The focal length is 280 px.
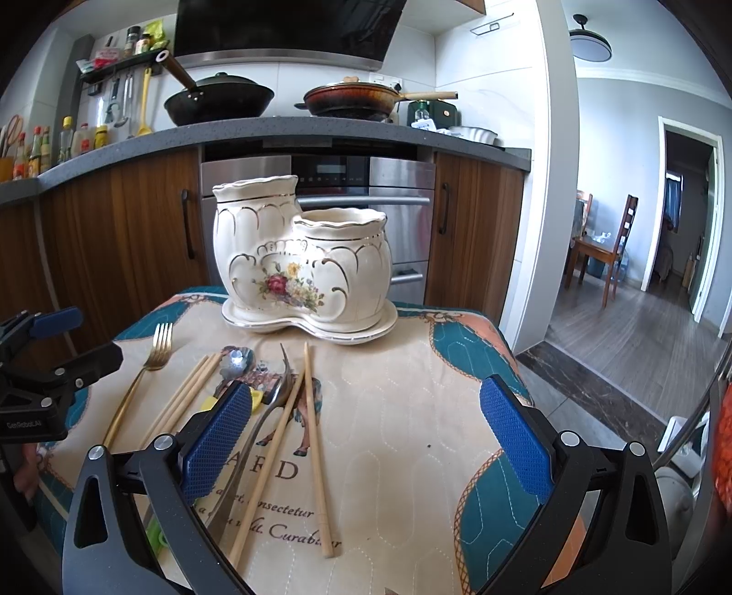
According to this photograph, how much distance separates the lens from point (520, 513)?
0.105m

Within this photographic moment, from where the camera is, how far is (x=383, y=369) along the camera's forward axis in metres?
0.234

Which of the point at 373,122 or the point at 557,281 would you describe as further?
the point at 557,281

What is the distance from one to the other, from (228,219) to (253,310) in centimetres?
9.0

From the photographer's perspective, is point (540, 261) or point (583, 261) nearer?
point (540, 261)

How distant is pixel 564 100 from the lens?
670 mm

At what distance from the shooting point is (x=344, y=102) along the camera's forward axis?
2.330ft

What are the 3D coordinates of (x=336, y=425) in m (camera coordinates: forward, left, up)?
(0.178, 0.021, -0.083)

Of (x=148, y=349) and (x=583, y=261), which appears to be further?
(x=583, y=261)

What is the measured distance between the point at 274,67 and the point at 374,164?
2.561 ft

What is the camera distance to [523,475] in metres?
0.065

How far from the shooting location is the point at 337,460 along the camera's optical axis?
0.499 feet

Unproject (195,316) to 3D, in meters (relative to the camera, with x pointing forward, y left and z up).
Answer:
(0.298, 0.208, -0.017)

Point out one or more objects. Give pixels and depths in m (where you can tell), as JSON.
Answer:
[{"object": "gold fork", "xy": [151, 362], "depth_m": 0.217}, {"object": "steel oven", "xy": [389, 206], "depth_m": 0.700}, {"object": "silver fork", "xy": [256, 426], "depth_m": 0.172}, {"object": "white two-cup ceramic utensil holder", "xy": [302, 261], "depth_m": 0.224}, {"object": "wooden chair", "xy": [618, 250]}, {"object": "spoon", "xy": [236, 359], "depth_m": 0.226}]

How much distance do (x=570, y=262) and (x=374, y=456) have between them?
251.1 cm

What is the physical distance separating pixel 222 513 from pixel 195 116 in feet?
2.916

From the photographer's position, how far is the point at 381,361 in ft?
0.801

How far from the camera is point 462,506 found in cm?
11.8
